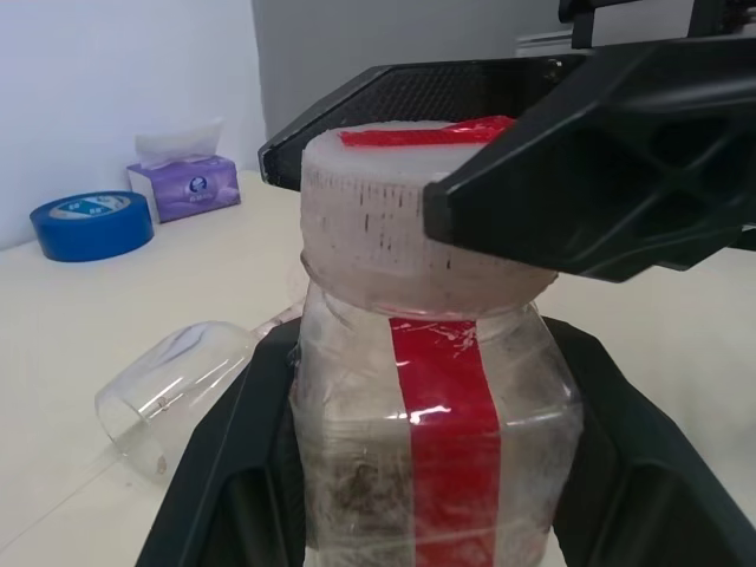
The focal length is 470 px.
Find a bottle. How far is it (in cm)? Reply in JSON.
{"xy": [437, 404], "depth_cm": 5.8}
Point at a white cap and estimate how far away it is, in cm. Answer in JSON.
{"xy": [369, 254], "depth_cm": 5.9}
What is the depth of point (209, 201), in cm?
63.3
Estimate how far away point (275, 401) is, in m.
0.07
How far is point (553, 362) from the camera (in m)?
0.07
